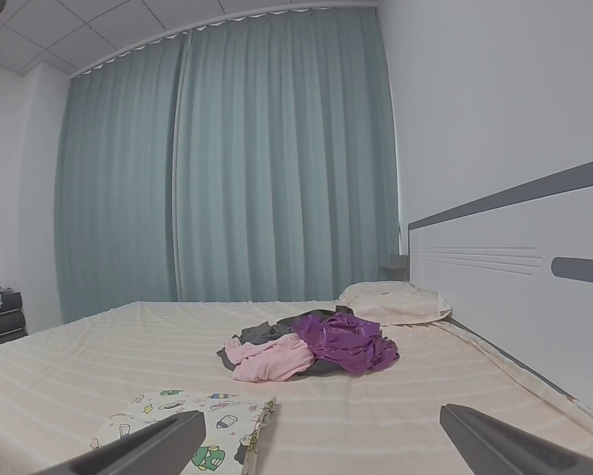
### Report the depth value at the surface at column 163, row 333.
0.992 meters

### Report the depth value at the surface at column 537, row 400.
0.333 meters

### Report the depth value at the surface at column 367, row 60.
1.954 meters

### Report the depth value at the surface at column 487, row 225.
0.668 meters

